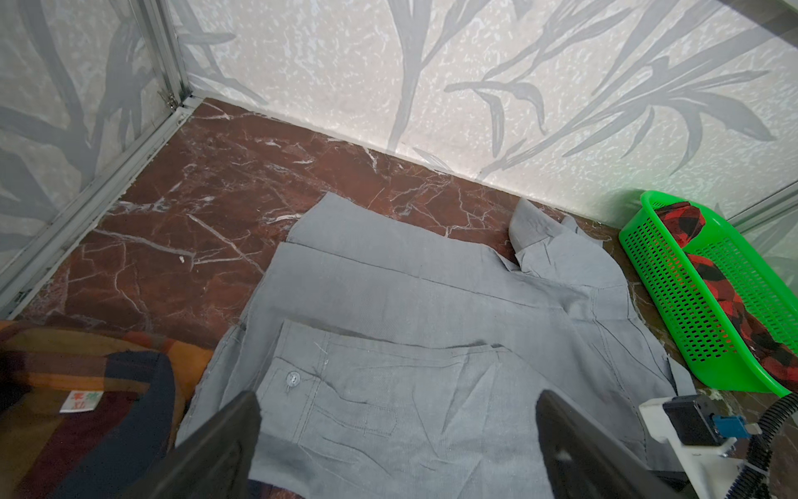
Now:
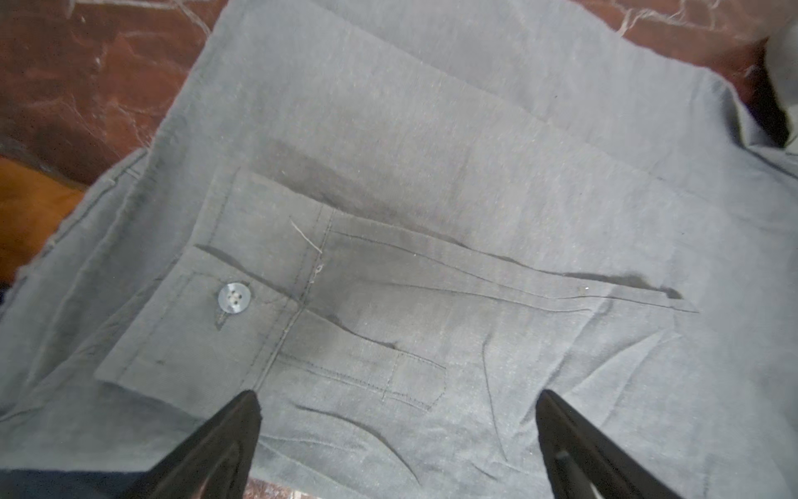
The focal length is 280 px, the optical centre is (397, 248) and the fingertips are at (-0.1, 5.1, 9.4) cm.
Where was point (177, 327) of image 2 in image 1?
[271, 394]
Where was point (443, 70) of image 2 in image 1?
[367, 264]
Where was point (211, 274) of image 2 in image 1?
[283, 369]
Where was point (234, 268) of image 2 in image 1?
[291, 365]
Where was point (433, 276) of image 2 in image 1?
[379, 360]
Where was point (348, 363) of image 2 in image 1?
[343, 415]
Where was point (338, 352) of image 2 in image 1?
[338, 408]
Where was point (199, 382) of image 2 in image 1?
[282, 421]
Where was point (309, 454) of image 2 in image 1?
[331, 465]
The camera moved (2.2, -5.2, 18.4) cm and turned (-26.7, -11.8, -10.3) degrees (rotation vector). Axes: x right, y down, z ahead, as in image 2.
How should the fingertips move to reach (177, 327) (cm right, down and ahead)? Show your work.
In image 1: (271, 394)
Lens distortion: small
Corrected for the turn = (271, 394) rotated by (26.7, 11.8, 10.3) degrees = (335, 232)
Parallax in x = 335 - 177 = 158 px
Pixels from centre = 335 - 397 = -62 px
Depth = (focal length × move right - pixels from centre × move ahead) / parallax = (280 × 2.2 - (-62) × 18.4) / 158 = (616 - (-1140.8)) / 158 = 1756.8 / 158 = 11.1 cm
Right of the camera ≈ -8.7 cm
Down from the camera ≈ 2.9 cm
From the fingertips = (right, down, depth) - fingertips = (-8.7, 2.9, 11.1) - (-0.1, 5.1, 9.4) = (-8.6, -2.2, 1.7) cm
Between the fingers? no
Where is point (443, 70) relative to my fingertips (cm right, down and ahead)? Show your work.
In image 1: (367, 264)
Lens distortion: small, but non-square pixels can throw off triangulation
Estimated depth ≈ 18.4 cm
Right of the camera ≈ 3.0 cm
Down from the camera ≈ -11.0 cm
From the fingertips = (right, down, depth) - fingertips = (3.0, -11.0, 18.4) - (-0.1, 5.1, 9.4) = (3.1, -16.1, 9.0) cm
Between the fingers? no
